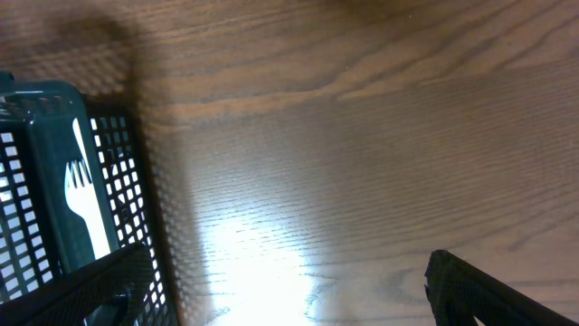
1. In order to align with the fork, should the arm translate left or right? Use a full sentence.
To reach the fork, the hand has to go left.
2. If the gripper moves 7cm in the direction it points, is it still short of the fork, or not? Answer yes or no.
yes
